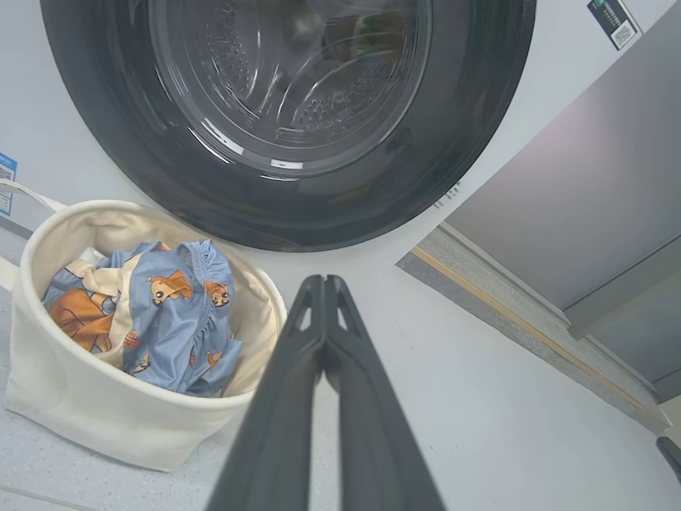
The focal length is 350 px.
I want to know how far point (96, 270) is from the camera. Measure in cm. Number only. 40.5
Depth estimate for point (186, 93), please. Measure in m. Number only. 0.415
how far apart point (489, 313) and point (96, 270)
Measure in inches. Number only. 55.0
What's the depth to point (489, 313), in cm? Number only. 144.4
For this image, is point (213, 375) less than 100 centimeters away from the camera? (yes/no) Yes.
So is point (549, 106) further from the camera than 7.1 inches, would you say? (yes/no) Yes.
